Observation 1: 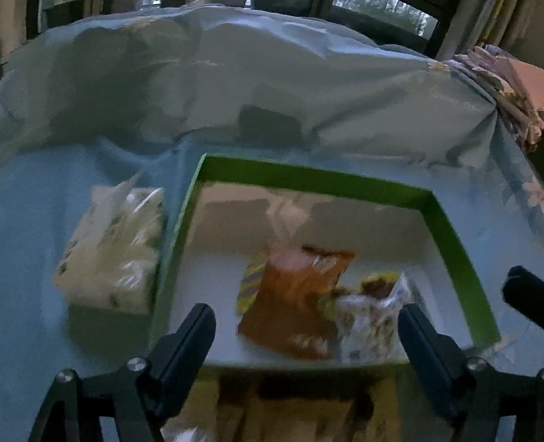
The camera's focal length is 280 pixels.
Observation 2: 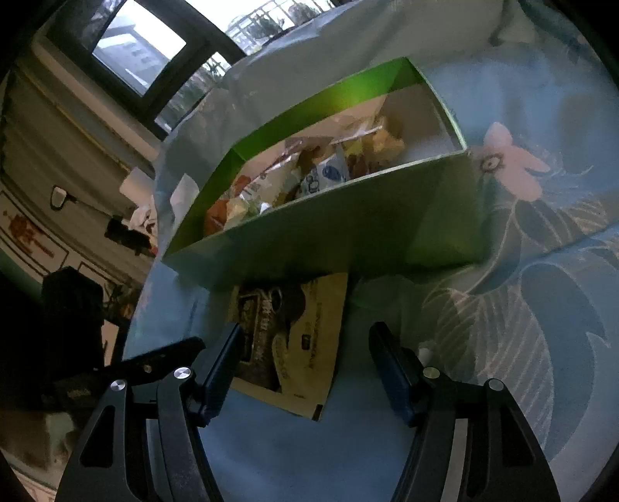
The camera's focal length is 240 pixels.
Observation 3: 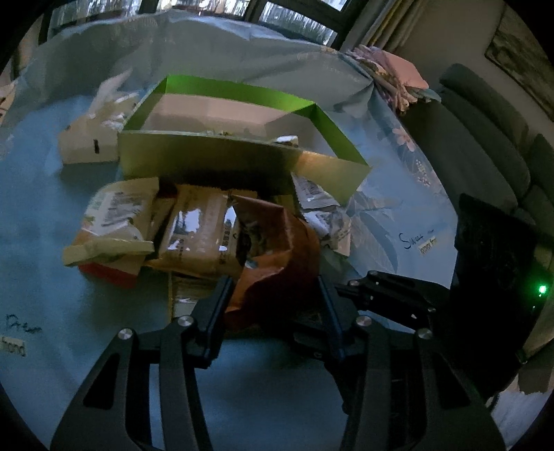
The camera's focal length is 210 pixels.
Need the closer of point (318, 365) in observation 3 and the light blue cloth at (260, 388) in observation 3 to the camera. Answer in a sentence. The light blue cloth at (260, 388) in observation 3 is closest.
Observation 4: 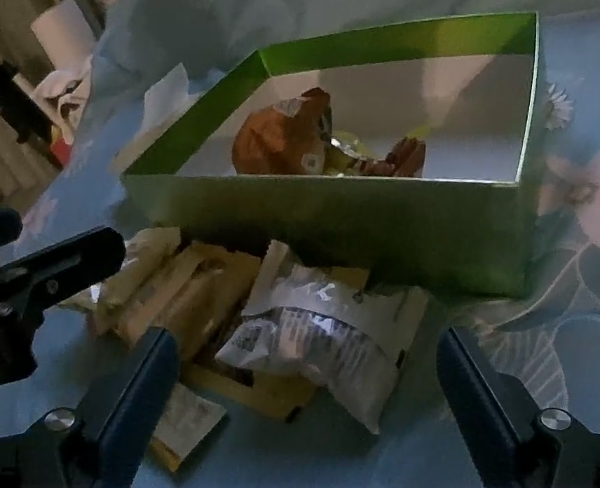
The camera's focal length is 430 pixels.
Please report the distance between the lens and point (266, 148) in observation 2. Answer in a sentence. It's about 30.1 centimeters away.
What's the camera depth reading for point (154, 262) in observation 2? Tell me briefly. Approximately 50.1 centimeters.
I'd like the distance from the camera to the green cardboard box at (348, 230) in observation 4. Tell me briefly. Estimated at 21.0 centimeters.
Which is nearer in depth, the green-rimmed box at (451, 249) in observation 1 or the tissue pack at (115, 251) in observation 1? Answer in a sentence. The tissue pack is nearer.
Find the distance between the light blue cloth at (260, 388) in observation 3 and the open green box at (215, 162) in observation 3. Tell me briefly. About 18.4 centimeters.
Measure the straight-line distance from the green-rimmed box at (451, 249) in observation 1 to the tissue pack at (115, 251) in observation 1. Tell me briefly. Estimated: 32.0 centimeters.
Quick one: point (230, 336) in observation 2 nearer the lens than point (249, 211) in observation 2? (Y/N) Y
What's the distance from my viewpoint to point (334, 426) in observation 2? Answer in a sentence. It's about 10.4 centimeters away.
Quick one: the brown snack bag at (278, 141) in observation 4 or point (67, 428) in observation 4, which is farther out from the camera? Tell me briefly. Probably the brown snack bag at (278, 141) in observation 4.
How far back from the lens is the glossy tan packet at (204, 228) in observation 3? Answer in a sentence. It's about 14.7 centimeters away.
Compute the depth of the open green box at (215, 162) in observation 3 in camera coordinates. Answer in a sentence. It's 17.8 centimeters away.
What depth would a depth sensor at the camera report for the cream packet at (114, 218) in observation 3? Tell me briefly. Maybe 11.3 centimeters.
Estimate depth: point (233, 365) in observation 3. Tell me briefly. About 12.1 centimeters from the camera.
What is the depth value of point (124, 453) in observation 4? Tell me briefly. About 7.4 centimeters.
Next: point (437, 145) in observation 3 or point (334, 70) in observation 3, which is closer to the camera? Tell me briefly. Point (334, 70) in observation 3.
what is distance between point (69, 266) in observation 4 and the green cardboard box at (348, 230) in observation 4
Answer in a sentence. The distance is about 13.0 centimeters.
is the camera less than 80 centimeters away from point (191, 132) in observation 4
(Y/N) Y
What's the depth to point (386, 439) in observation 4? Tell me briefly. 16.5 centimeters, roughly.
